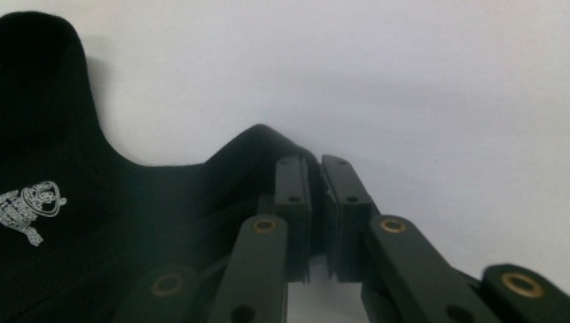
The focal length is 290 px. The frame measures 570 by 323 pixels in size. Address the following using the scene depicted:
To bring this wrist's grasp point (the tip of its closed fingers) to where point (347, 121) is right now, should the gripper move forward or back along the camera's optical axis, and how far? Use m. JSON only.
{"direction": "forward", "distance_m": 0.024}

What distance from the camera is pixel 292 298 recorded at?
10.5 cm

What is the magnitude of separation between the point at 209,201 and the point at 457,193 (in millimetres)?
96

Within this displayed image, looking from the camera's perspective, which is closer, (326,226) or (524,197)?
(326,226)

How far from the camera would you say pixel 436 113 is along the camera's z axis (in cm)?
13.5

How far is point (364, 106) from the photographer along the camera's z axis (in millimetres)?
139

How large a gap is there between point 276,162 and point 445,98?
92 mm

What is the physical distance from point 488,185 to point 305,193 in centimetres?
8.4

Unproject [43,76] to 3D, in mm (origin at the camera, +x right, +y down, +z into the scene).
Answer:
(-127, -45, 153)

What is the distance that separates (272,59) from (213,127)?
51 millimetres

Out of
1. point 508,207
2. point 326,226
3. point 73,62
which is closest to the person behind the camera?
point 326,226

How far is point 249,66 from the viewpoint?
158 millimetres

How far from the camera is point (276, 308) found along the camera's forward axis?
4.7 cm

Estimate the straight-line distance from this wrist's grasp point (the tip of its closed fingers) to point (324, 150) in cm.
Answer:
2.3

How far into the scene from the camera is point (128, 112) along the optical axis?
0.491 ft

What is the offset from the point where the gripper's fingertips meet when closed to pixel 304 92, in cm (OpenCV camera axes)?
(0.1, -4.1, 3.4)

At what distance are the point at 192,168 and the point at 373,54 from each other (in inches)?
4.39

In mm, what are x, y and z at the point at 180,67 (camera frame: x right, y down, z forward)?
(-58, -52, 162)

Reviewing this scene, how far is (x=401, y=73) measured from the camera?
148 mm

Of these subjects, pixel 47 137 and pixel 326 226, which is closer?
pixel 326 226

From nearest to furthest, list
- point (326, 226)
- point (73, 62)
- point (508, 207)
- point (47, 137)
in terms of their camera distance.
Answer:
point (326, 226)
point (508, 207)
point (47, 137)
point (73, 62)

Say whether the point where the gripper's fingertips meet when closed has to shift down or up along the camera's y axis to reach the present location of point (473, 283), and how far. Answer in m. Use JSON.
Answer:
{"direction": "down", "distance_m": 0.018}

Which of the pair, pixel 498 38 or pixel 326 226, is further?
pixel 498 38

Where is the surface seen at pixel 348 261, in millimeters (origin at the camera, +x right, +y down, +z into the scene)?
(17, 26, 76)

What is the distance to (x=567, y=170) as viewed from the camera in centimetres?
11.6

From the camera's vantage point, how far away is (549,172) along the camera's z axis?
0.383 ft

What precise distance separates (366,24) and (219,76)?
0.088 meters
